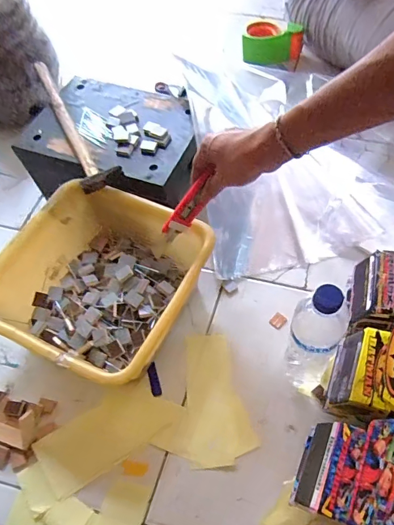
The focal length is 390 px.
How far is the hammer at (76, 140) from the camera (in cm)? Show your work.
Edges: (41, 62), (92, 192)
Physical size across the line of sight ≈ 23.4 cm
Size in the image = √((92 − 41)² + (192 − 62)²) = 140 px
Depth = focal length × physical size ÷ size in the image = 390 × 23.4 ÷ 140 = 65.2 cm
